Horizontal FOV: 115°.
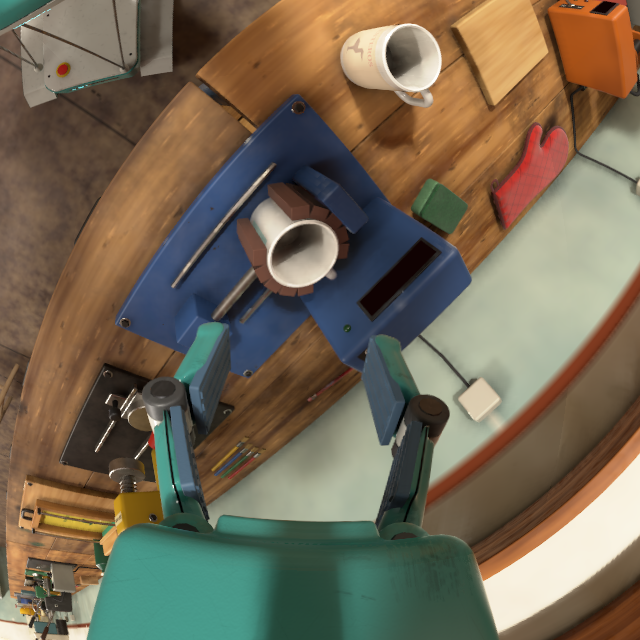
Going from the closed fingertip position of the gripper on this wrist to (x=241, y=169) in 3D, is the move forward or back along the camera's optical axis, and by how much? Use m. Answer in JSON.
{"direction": "forward", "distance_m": 0.197}

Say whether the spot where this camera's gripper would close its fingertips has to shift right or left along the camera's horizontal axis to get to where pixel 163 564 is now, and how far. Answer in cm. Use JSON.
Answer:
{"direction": "left", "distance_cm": 1.6}

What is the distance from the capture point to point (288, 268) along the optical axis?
37.4cm

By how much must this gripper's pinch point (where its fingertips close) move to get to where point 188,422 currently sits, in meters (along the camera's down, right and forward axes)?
(0.015, -0.035, -0.036)

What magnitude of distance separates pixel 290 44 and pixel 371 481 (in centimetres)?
77.3

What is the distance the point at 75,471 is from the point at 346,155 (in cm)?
86.5

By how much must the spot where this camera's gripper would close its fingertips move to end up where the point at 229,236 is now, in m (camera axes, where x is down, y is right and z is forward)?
(-0.124, -0.104, 0.244)

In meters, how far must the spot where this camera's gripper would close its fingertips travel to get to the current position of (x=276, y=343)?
0.401

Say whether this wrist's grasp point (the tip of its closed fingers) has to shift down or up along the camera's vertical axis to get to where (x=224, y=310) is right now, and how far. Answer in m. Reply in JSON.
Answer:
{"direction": "up", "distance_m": 0.032}

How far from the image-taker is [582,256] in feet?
1.678

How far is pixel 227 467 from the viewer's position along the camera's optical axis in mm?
777

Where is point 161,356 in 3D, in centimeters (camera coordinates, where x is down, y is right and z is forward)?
(5.9, -25.6, 47.0)

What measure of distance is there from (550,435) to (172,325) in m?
0.659

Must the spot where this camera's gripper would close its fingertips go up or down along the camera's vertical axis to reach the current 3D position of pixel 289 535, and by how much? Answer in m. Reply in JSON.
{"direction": "down", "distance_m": 0.021}

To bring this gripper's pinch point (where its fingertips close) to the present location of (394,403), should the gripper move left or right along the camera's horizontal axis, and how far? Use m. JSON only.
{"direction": "right", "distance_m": 0.035}

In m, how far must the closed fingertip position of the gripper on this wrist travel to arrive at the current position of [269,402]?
0.558

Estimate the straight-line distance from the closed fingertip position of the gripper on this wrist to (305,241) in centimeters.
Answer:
28.9

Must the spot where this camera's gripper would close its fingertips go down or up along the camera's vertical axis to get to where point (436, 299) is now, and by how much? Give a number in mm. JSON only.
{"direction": "up", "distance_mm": 43}

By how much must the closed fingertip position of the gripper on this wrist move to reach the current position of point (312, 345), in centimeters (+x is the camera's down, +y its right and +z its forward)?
(2.9, -0.5, 46.8)

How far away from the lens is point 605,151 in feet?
1.691
